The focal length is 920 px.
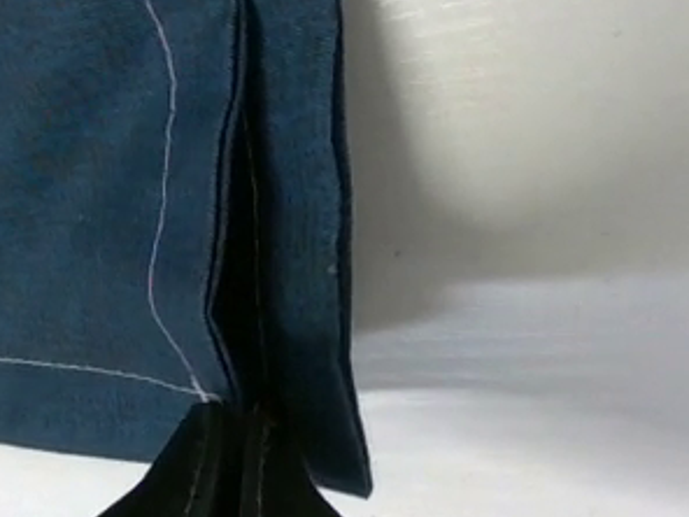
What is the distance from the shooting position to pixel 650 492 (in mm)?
165

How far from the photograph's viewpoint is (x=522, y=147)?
136mm

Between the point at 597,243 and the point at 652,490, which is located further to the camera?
the point at 652,490

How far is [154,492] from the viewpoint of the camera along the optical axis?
0.333 feet

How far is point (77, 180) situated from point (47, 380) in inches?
2.12

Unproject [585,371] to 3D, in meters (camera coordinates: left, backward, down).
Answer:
(-0.040, -0.155, 0.019)

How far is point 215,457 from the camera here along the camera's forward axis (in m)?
0.11

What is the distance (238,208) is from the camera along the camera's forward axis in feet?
0.49

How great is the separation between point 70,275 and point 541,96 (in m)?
0.09

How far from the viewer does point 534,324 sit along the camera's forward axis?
152mm

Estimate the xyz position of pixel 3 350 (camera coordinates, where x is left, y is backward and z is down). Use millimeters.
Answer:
(74, -192, 20)

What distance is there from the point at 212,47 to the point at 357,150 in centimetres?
2.7

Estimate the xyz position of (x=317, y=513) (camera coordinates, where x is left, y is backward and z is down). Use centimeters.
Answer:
(0.3, -9.6, 2.7)

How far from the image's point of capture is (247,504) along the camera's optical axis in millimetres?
99

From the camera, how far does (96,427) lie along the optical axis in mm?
195

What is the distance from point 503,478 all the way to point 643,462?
0.084 feet

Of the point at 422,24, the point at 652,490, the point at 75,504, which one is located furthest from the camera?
the point at 75,504

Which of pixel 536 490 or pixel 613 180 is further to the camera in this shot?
pixel 536 490

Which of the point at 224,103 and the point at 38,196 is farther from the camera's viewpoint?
the point at 38,196

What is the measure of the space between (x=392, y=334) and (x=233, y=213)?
0.04 m

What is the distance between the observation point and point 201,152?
14.7 cm

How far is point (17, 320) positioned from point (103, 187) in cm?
4.4

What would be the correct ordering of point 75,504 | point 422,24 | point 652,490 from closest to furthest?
point 422,24 < point 652,490 < point 75,504
